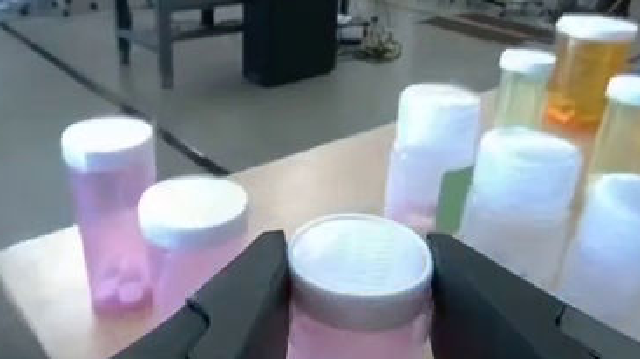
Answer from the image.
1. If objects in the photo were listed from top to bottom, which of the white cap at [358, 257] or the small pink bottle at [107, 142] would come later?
the white cap
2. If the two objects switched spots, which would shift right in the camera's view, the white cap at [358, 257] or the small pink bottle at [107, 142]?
the small pink bottle
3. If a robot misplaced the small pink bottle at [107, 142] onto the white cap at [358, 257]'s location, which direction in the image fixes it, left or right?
left
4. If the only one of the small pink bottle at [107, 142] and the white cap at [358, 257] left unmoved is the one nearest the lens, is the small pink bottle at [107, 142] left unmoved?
no
